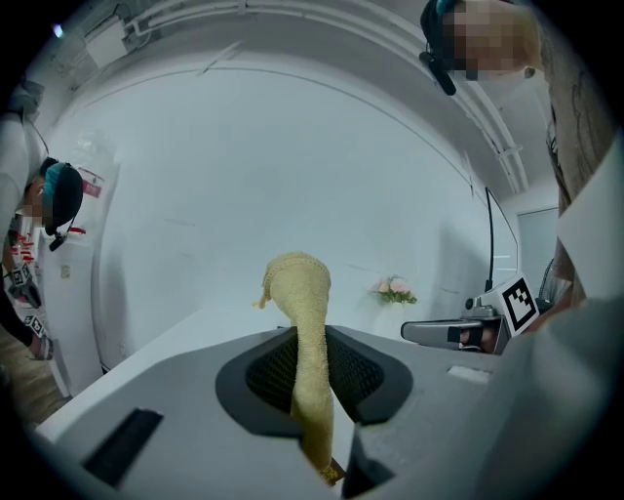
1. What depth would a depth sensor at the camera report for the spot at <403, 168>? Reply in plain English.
The estimated depth of the spot at <403, 168> from the camera is 752 millimetres.
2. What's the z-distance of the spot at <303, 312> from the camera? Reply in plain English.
The range from the camera to the spot at <303, 312> is 102 millimetres.
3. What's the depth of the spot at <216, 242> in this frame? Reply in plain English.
The depth of the spot at <216, 242> is 507 millimetres.
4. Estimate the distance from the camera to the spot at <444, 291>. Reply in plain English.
The spot at <444, 291> appears at a camera distance of 771 millimetres.
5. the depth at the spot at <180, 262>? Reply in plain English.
The camera is separated from the spot at <180, 262> by 467 millimetres.
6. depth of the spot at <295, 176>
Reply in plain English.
From where the picture was taken, the spot at <295, 176> is about 595 millimetres away.
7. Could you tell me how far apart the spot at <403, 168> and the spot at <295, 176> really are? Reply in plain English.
Between the spot at <403, 168> and the spot at <295, 176>, the distance is 675 millimetres.
